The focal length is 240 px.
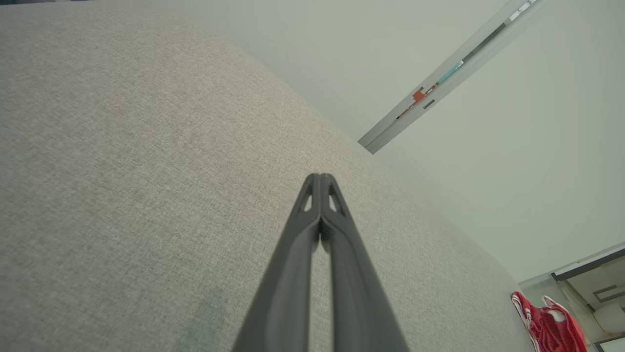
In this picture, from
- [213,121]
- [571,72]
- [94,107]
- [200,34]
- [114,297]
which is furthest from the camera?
[571,72]

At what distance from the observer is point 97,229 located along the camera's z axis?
0.440 ft

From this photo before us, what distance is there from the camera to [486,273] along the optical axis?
466 mm

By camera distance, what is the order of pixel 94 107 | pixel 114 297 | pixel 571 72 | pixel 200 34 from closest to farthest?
pixel 114 297, pixel 94 107, pixel 200 34, pixel 571 72

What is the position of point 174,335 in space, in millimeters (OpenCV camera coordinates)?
(-77, 94, 129)

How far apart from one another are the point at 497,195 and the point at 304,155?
84.6 centimetres

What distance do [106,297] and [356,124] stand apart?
72.1cm

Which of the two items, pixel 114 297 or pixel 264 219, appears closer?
pixel 114 297

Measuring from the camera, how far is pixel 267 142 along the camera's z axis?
0.270 metres

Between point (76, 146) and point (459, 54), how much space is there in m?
0.765

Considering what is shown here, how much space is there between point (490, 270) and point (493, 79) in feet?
1.607

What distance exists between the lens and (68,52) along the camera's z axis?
192mm

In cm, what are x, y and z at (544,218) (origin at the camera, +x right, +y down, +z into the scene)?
(84.7, 18.7, 83.9)

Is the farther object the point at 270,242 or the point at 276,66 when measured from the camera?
the point at 276,66

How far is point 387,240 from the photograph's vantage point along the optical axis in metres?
0.299

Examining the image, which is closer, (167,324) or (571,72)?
(167,324)

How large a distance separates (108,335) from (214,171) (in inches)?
4.86

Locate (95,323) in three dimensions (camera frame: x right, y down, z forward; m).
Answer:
(-0.109, 0.079, 0.113)

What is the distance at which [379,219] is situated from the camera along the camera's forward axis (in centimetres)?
31.7

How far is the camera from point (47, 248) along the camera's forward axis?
11.6cm

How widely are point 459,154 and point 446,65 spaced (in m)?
0.291

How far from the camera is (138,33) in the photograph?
10.34 inches

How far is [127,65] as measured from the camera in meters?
0.220
